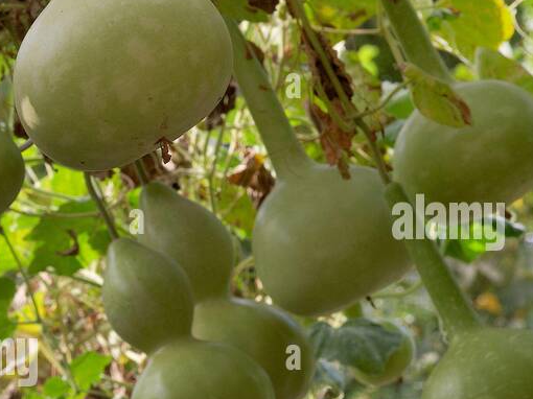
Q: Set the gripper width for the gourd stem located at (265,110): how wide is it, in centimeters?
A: About 3 cm, judging by the image.
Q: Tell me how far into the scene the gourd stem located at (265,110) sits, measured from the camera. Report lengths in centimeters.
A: About 162 cm.
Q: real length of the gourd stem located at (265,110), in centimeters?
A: Probably 13 cm.
